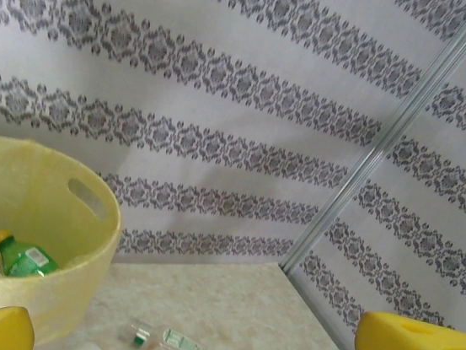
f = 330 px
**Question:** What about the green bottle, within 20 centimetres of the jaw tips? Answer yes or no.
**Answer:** no

